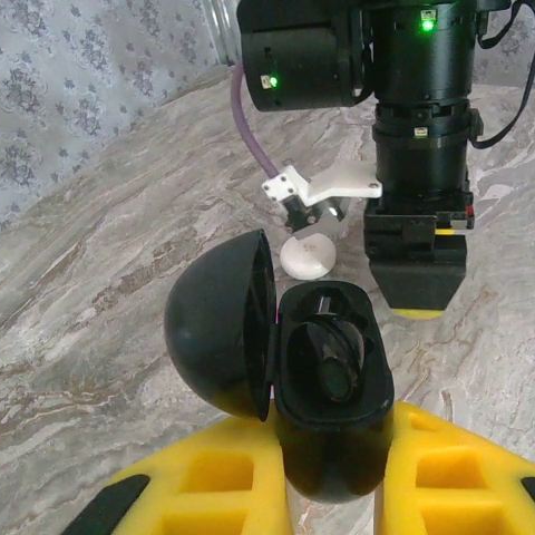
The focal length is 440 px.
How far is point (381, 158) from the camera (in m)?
0.270
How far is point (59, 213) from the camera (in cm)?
49.7
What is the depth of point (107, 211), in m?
0.488
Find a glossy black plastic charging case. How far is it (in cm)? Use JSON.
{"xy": [236, 346], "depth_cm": 6.4}
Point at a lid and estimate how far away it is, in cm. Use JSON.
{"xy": [219, 320], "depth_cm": 6.7}
